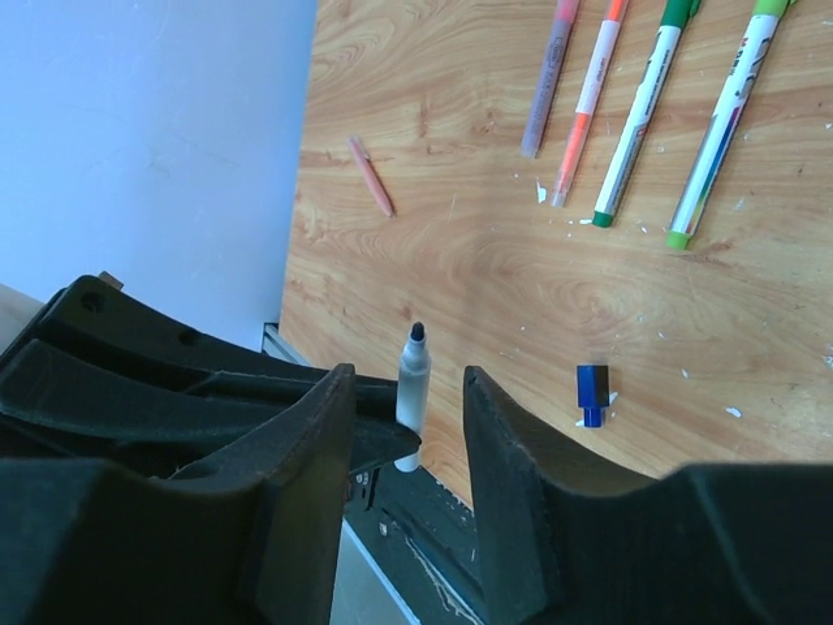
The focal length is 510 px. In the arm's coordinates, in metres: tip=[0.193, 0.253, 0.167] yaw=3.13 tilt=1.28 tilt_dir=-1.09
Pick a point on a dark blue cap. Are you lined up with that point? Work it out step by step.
Dark blue cap: at (594, 387)
Spot straight below the gripper: (687, 377)
Error right in the image ≈ -0.044 m
Error up in the image ≈ -0.005 m
Image right, in the arm's axes = (cos(yaw), sin(yaw)) = (cos(3.13), sin(3.13)) = (-1.000, 0.012)
Image up, in the arm's axes = (-sin(yaw), cos(yaw)) = (-0.012, -1.000)
Move = error right × image right + error up × image up = -0.044 × (-1.000, 0.012) + (-0.005) × (-0.012, -1.000) = (0.044, 0.004) m
New position = tip + move = (0.193, 0.253) + (0.044, 0.004) = (0.237, 0.257) m
Distance to move = √(0.044² + 0.004²) = 0.044 m
Lined up (within 0.02 m)? 0.044 ≥ 0.02, so no
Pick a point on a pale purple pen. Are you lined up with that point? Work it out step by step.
Pale purple pen: at (562, 25)
Spot straight below the gripper: (687, 377)
Error right in the image ≈ -0.050 m
Error up in the image ≈ 0.207 m
Image right, in the arm's axes = (cos(yaw), sin(yaw)) = (cos(3.13), sin(3.13)) = (-1.000, 0.012)
Image up, in the arm's axes = (-sin(yaw), cos(yaw)) = (-0.012, -1.000)
Move = error right × image right + error up × image up = -0.050 × (-1.000, 0.012) + 0.207 × (-0.012, -1.000) = (0.048, -0.208) m
New position = tip + move = (0.193, 0.253) + (0.048, -0.208) = (0.241, 0.045) m
Distance to move = √(0.048² + (-0.208)²) = 0.213 m
Lined up (within 0.02 m)? 0.213 ≥ 0.02, so no
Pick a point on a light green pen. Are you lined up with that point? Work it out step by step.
Light green pen: at (750, 61)
Spot straight below the gripper: (687, 377)
Error right in the image ≈ 0.043 m
Error up in the image ≈ 0.132 m
Image right, in the arm's axes = (cos(yaw), sin(yaw)) = (cos(3.13), sin(3.13)) = (-1.000, 0.012)
Image up, in the arm's axes = (-sin(yaw), cos(yaw)) = (-0.012, -1.000)
Move = error right × image right + error up × image up = 0.043 × (-1.000, 0.012) + 0.132 × (-0.012, -1.000) = (-0.045, -0.131) m
New position = tip + move = (0.193, 0.253) + (-0.045, -0.131) = (0.148, 0.122) m
Distance to move = √((-0.045)² + (-0.131)²) = 0.139 m
Lined up (within 0.02 m)? 0.139 ≥ 0.02, so no
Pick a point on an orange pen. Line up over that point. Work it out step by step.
Orange pen: at (608, 33)
Spot straight below the gripper: (687, 377)
Error right in the image ≈ -0.021 m
Error up in the image ≈ 0.185 m
Image right, in the arm's axes = (cos(yaw), sin(yaw)) = (cos(3.13), sin(3.13)) = (-1.000, 0.012)
Image up, in the arm's axes = (-sin(yaw), cos(yaw)) = (-0.012, -1.000)
Move = error right × image right + error up × image up = -0.021 × (-1.000, 0.012) + 0.185 × (-0.012, -1.000) = (0.019, -0.185) m
New position = tip + move = (0.193, 0.253) + (0.019, -0.185) = (0.212, 0.068) m
Distance to move = √(0.019² + (-0.185)²) = 0.186 m
Lined up already (within 0.02 m)? 0.186 ≥ 0.02, so no
